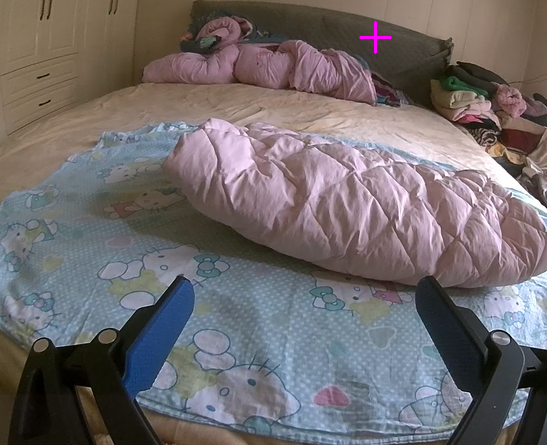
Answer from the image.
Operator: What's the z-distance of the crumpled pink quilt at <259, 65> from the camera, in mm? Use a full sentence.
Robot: The camera is separated from the crumpled pink quilt at <259, 65> by 1280 millimeters.
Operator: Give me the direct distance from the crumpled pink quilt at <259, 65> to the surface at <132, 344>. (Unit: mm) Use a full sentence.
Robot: Measured in 3D, the distance from the crumpled pink quilt at <259, 65> to the surface at <132, 344> is 1490 millimeters.
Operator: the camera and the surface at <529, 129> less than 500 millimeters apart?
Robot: No
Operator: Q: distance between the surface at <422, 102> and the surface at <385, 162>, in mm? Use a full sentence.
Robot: The surface at <385, 162> lies at a distance from the surface at <422, 102> of about 1843 millimeters.
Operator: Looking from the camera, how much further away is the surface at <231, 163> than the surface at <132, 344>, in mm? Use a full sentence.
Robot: Measured from the camera, the surface at <231, 163> sits behind the surface at <132, 344> by 206 millimeters.
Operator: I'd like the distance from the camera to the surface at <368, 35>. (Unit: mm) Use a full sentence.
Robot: The surface at <368, 35> has a depth from the camera of 1582 millimeters.
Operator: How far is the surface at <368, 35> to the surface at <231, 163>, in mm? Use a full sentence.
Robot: distance from the surface at <368, 35> to the surface at <231, 163> is roughly 1991 millimeters
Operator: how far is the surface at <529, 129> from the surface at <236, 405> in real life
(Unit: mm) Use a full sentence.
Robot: The actual distance between the surface at <236, 405> and the surface at <529, 129> is close to 2075 millimeters.
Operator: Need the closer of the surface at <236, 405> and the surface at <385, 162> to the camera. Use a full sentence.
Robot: Of the two, the surface at <236, 405> and the surface at <385, 162>, the one nearest the camera is the surface at <236, 405>.
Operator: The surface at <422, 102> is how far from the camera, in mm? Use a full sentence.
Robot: The depth of the surface at <422, 102> is 1708 millimeters.
